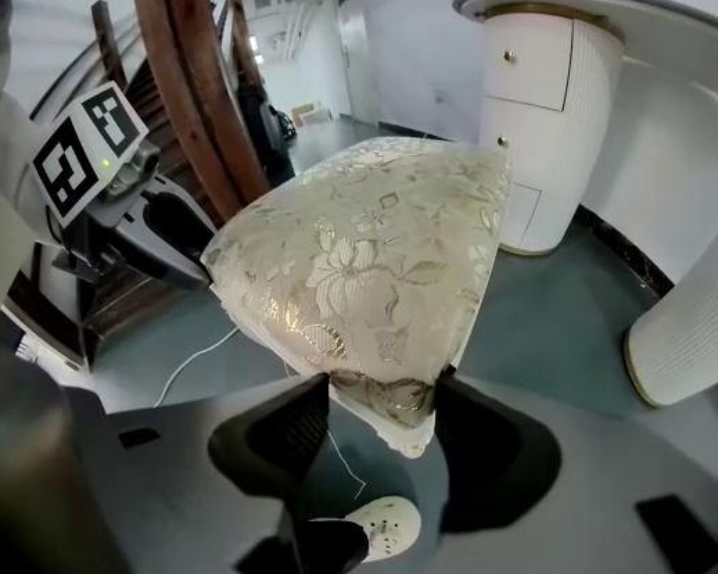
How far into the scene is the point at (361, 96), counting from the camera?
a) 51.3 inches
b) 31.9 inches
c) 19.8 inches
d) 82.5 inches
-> d)
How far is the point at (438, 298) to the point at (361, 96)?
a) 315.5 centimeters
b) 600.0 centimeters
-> a)
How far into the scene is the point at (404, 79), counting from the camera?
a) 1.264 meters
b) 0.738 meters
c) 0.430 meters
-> a)
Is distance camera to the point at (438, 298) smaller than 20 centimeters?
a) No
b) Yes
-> b)
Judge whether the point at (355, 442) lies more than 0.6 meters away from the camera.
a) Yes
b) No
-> b)
